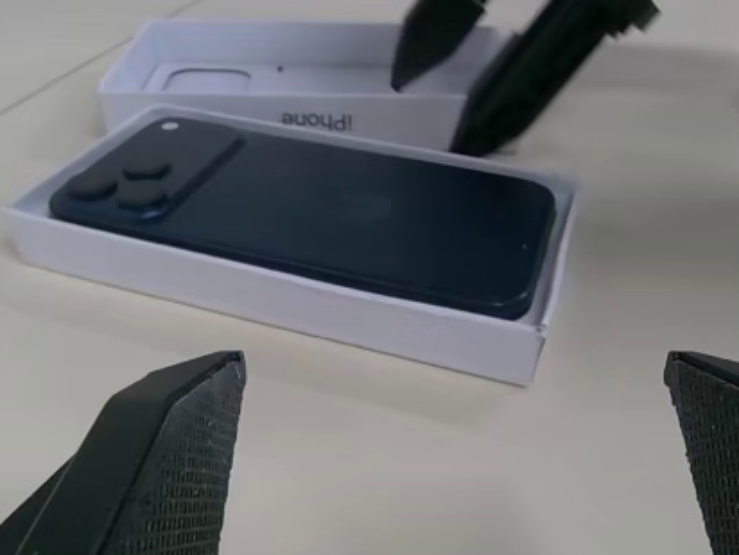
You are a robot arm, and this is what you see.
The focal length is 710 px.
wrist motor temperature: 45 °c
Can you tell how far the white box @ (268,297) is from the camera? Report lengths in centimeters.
20.5 cm
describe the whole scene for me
a dark blue phone lies with its camera side up in an open white box on a pale surface, with another white box part behind it. black gripper jaws show at the bottom corners, and another pair of dark, blurry fingers reaches in from the top.
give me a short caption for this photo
a dark phone rests in its open white box while black robot grippers hover nearby.
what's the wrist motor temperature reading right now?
45 °c
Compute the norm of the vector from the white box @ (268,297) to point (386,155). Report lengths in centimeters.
8.2 cm
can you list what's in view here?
a dark blue phone in a white box, another white box part behind it, some black gripper parts and a pale tabletop.
